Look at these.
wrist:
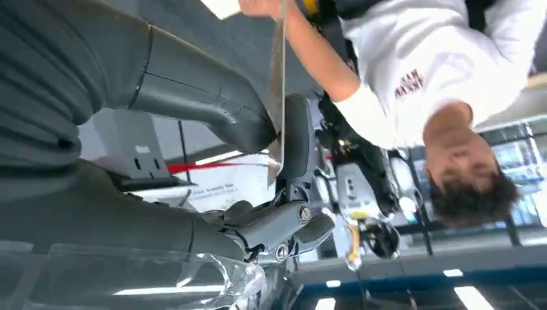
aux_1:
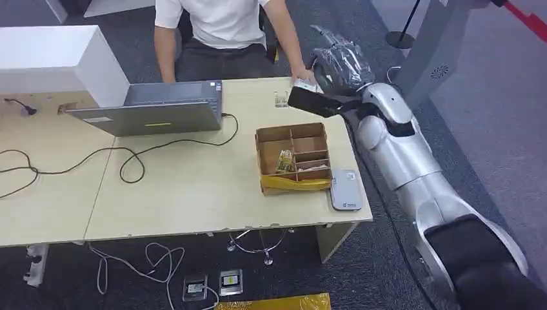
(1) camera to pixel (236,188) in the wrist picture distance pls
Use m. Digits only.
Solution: 5.20
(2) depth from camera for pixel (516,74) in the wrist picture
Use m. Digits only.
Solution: 0.75
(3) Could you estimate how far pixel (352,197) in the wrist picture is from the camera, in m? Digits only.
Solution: 1.74
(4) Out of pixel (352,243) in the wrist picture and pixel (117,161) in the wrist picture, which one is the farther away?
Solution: pixel (352,243) in the wrist picture
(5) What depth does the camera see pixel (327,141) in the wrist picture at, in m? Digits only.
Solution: 1.83
